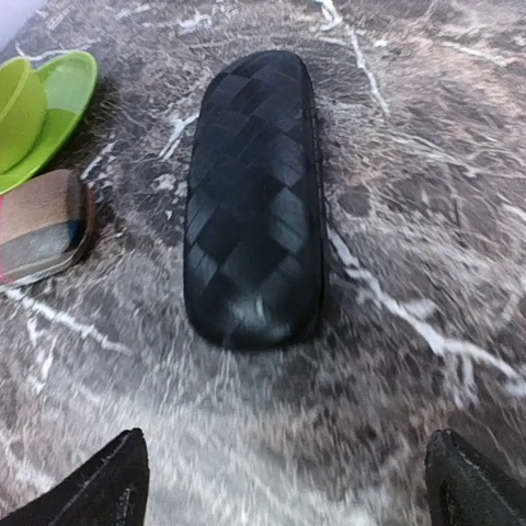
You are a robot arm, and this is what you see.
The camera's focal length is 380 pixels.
Measured against the plate at x=70, y=76 and the brown striped case at x=22, y=238, the gripper tips sit closer to the brown striped case.
Along the camera's viewing axis, the black chequered case at x=255, y=232 is fourteen centimetres out.
With respect to the fingers, the black chequered case at x=255, y=232 is located on the left.
Pointing the TCP at the black chequered case at x=255, y=232 means moving it in the image up.
